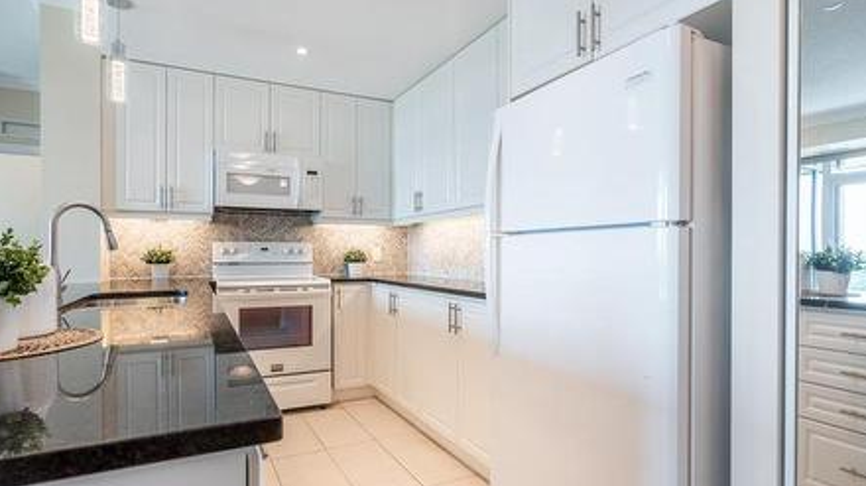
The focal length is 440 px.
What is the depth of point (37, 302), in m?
1.06
